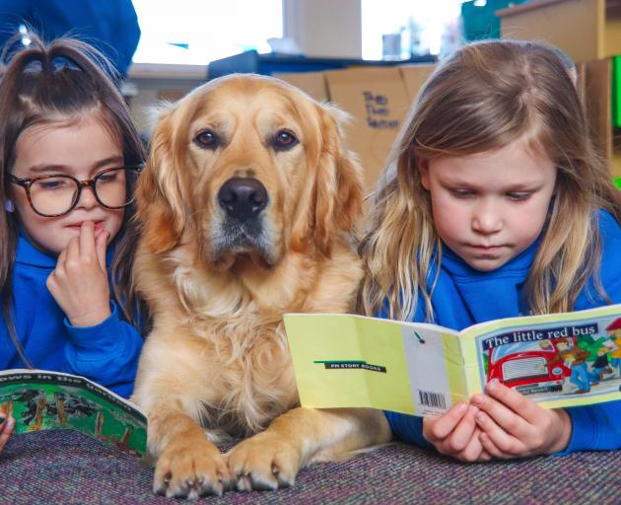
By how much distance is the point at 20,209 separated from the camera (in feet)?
6.53

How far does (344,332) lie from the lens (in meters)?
1.45

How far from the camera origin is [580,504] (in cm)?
123

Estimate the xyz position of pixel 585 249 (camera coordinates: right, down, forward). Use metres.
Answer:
(0.57, -0.01, 1.61)

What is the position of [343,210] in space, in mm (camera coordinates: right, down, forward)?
(80, -101, 1883)

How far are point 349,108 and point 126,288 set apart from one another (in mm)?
2041

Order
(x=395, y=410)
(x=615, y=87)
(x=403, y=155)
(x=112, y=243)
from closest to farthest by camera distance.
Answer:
(x=395, y=410), (x=403, y=155), (x=112, y=243), (x=615, y=87)

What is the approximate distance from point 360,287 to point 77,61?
3.30 ft

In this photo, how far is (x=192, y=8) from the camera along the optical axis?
4.79 meters

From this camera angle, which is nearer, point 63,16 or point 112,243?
point 112,243

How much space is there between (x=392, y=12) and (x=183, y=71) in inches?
61.2

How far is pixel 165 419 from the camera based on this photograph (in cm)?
156

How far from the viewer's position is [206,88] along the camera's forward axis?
1.85m

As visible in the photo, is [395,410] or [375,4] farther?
[375,4]

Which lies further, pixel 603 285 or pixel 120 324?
pixel 120 324

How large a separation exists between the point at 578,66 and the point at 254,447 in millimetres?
2707

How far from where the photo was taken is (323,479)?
55.7 inches

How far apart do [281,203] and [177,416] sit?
495 mm

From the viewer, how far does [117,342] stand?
73.2 inches

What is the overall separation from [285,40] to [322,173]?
3.39 m

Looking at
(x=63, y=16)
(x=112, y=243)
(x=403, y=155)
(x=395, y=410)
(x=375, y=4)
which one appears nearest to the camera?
(x=395, y=410)

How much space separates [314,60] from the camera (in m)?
4.00

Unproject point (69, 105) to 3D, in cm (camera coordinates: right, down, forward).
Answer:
(-62, -38, 200)
